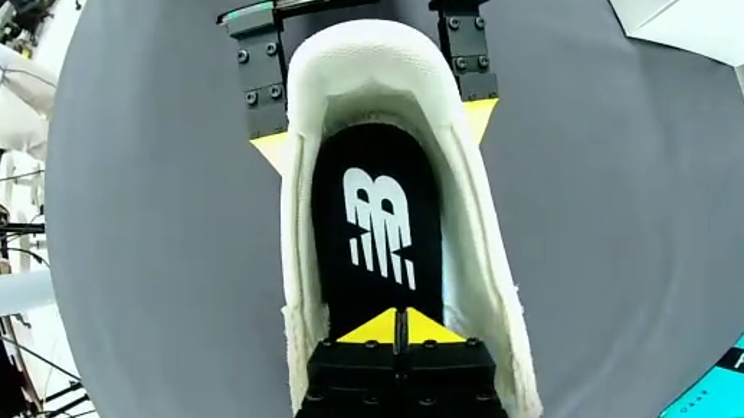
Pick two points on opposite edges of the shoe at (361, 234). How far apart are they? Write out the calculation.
Real size ≈ 7.0 cm
Edge pixels: (283, 241), (497, 223)
Size in pixels = √((497 − 283)² + (241 − 223)²) = 215 px
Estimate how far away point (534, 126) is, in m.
0.18
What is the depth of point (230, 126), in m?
0.18
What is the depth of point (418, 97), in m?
0.09
